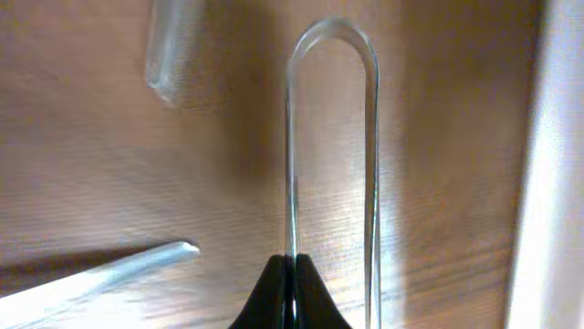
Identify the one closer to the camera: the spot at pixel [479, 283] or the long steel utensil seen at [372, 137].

The nearer one is the long steel utensil seen at [372, 137].

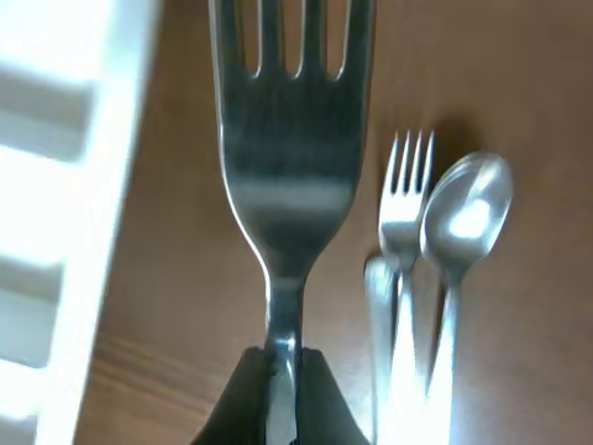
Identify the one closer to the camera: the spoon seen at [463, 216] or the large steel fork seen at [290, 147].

The nearer one is the large steel fork.

